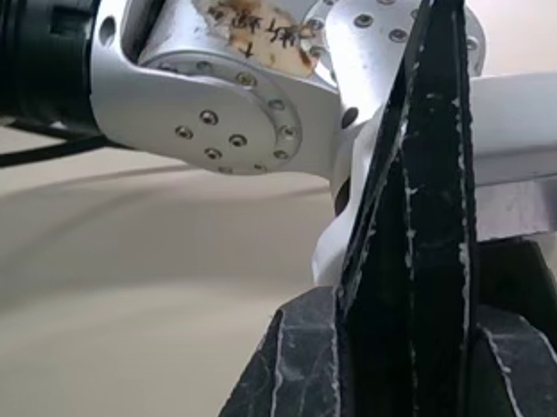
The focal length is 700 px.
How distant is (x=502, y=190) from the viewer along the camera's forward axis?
0.389 ft

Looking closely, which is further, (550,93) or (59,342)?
(59,342)

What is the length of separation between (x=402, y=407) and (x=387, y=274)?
0.016 meters

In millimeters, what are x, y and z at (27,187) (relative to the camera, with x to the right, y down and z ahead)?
(-105, -9, 307)

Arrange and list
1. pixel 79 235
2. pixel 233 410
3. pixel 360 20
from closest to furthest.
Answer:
pixel 233 410 → pixel 360 20 → pixel 79 235

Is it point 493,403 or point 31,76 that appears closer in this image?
point 493,403

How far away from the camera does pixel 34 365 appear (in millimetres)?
221

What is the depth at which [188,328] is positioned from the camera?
22.7 centimetres

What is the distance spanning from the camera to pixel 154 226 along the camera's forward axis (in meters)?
0.275

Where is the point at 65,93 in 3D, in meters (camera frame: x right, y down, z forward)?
(-0.066, -0.036, 0.227)

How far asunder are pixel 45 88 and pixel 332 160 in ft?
0.306

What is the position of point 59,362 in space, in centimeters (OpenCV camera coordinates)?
(-6.7, 4.8, 22.1)

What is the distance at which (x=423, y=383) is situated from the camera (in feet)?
0.258

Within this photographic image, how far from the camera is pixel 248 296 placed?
23.7 centimetres

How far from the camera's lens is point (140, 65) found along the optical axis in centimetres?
21.5

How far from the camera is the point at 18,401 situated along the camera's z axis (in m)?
0.209

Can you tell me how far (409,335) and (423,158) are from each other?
0.021m

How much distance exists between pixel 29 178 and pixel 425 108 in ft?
0.857

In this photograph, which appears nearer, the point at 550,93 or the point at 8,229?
the point at 550,93

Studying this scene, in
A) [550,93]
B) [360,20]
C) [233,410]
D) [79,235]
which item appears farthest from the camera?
[79,235]

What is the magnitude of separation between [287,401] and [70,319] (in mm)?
185

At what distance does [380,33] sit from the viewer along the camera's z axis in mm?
203

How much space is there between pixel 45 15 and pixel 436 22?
6.59 inches
